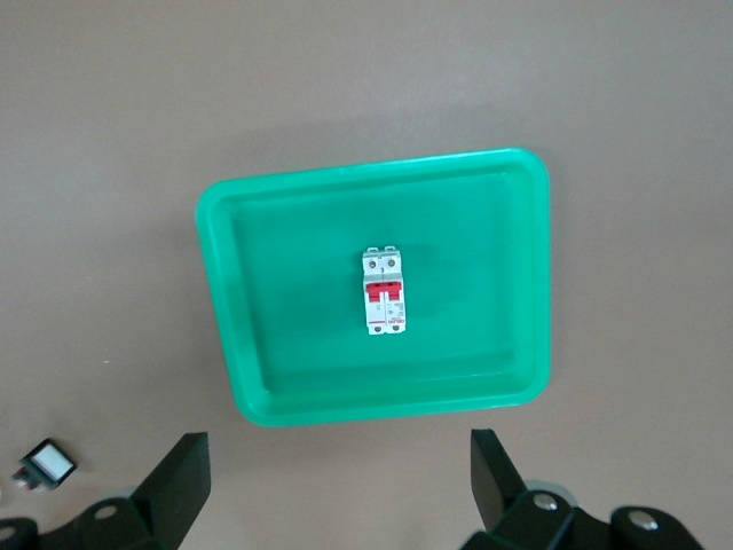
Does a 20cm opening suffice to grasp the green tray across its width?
No
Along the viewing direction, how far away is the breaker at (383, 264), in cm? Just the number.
42
